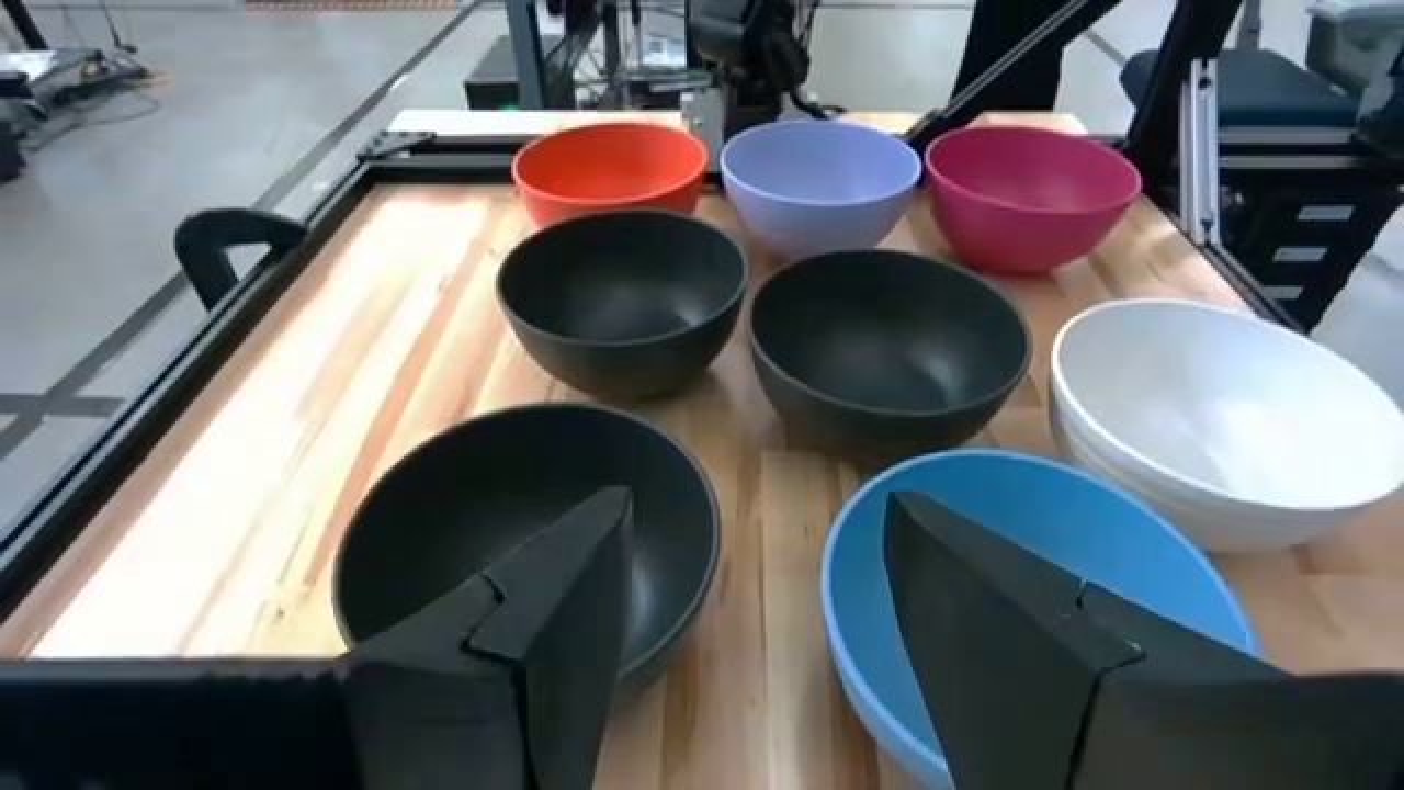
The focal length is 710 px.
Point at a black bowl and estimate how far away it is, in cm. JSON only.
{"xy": [621, 286], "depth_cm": 49.2}
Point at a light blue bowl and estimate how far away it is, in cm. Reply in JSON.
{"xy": [1025, 494], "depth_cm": 31.2}
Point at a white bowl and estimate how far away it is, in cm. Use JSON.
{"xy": [1207, 409], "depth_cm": 39.3}
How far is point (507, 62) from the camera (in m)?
2.219
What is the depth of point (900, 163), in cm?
55.0
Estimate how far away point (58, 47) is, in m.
3.701
